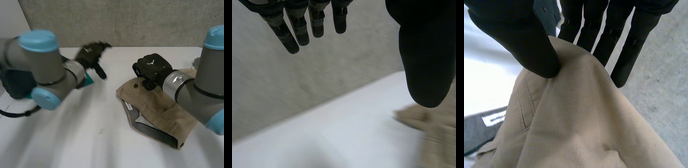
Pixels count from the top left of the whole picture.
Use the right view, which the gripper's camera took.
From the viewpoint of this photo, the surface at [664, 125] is 0.57 metres away.
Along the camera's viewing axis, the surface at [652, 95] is 0.59 metres out.
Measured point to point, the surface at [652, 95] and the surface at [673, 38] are 0.24 metres apart.
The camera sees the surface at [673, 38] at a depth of 0.53 metres.
